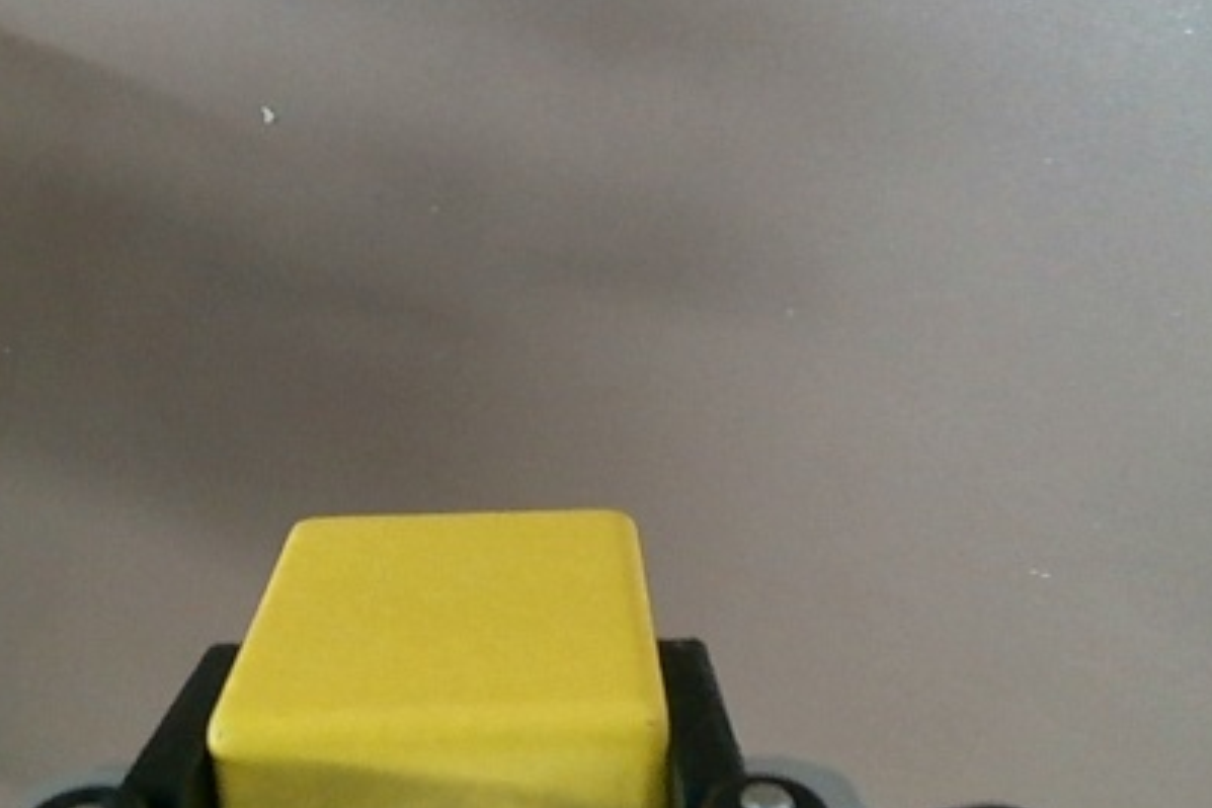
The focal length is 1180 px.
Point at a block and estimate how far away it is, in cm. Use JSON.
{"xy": [441, 718], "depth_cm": 12.6}
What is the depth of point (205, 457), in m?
0.467
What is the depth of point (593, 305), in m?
0.400
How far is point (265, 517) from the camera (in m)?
0.467
